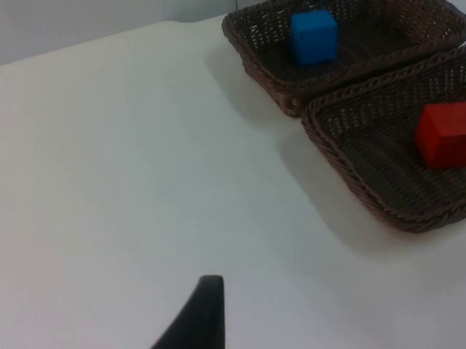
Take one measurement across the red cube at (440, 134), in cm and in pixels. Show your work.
Actual span ≈ 6.8 cm
Edge pixels: (440, 104), (440, 168)
Span in the image = 168 - 104 = 64 px
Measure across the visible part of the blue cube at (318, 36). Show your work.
Actual span ≈ 5.9 cm
Edge pixels: (291, 40), (337, 34)
Span in the image = √((337 - 291)² + (40 - 34)²) = 46 px
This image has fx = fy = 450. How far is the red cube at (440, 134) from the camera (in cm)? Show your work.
Distance from the camera = focal length · actual span / span in the image = 450 · 6.8 / 64 = 47.8 cm
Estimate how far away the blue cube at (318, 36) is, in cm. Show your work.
Distance from the camera = focal length · actual span / span in the image = 450 · 5.9 / 46 = 57.7 cm
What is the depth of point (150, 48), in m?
0.693
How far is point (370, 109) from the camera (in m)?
0.520
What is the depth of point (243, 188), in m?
0.502
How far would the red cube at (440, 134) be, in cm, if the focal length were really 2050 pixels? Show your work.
Distance from the camera = focal length · actual span / span in the image = 2050 · 6.8 / 64 = 217.8 cm
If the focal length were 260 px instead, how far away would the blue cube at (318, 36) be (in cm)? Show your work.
Distance from the camera = focal length · actual span / span in the image = 260 · 5.9 / 46 = 33.3 cm
